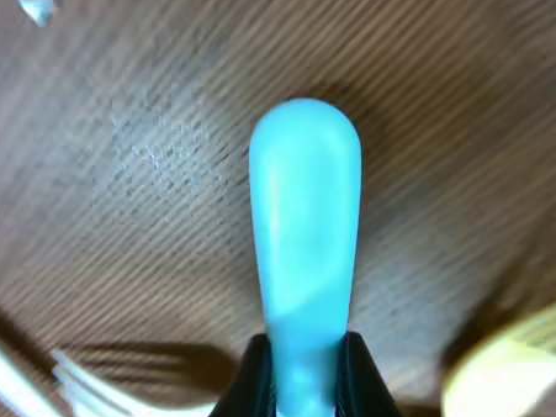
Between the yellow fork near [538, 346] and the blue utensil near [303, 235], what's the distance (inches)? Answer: about 2.8 inches
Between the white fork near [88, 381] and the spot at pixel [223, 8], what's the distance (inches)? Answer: about 4.2 inches
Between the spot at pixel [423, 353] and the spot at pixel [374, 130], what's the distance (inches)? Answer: about 2.4 inches
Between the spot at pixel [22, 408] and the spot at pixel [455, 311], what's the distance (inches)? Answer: about 5.0 inches
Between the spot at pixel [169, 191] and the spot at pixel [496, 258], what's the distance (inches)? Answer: about 3.0 inches
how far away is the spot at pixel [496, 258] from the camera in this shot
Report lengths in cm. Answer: about 8.9 centimeters
